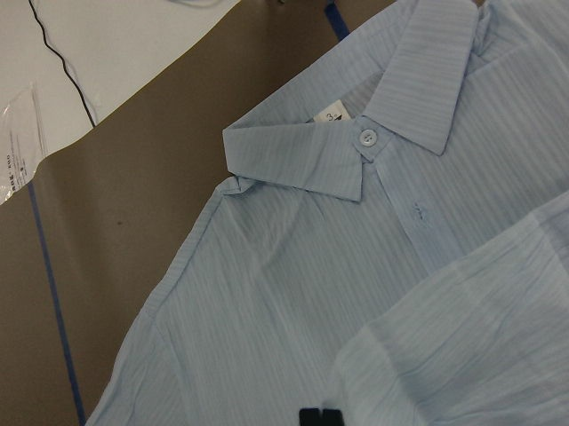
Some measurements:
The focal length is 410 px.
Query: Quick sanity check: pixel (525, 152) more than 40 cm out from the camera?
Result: no
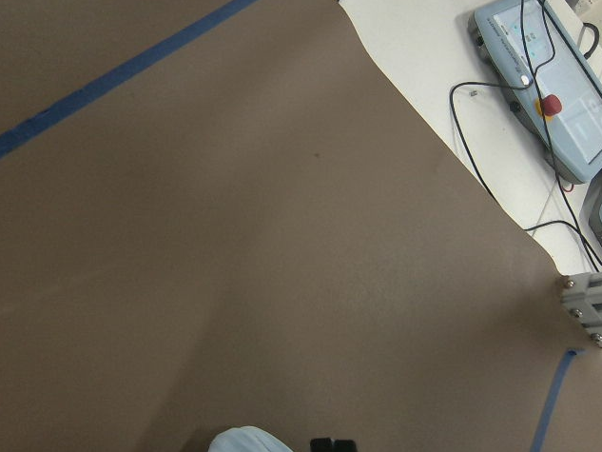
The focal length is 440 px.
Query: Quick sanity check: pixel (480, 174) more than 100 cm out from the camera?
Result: no
